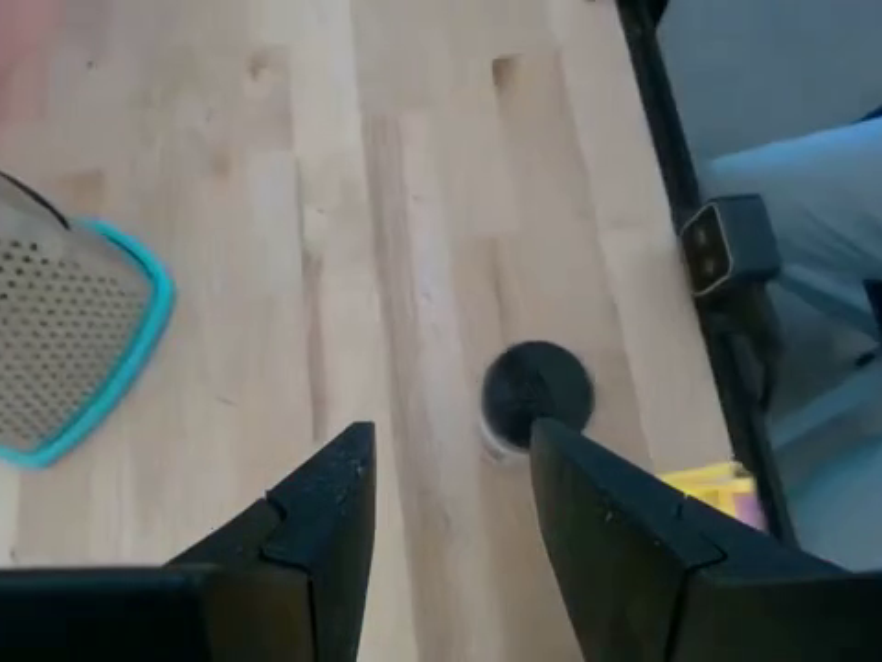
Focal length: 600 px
How far left/right must the TCP travel to sit in line with the black cap?
Options: right: 4.7 cm | left: 4.7 cm
right: 4.7 cm

how to center the jaws on the black rail? left or right, up or down, how much
Options: left: 16.4 cm, up: 5.2 cm | right: 16.4 cm, down: 5.2 cm | right: 16.4 cm, up: 5.2 cm | left: 16.4 cm, down: 5.2 cm
right: 16.4 cm, up: 5.2 cm

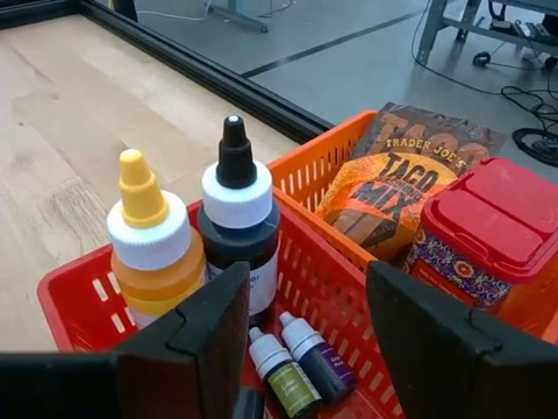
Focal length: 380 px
How far left/right must the TCP travel to sit in line with the red-lidded jar near (495,227)?
Options: right: 7.7 cm | left: 7.7 cm
right: 7.7 cm

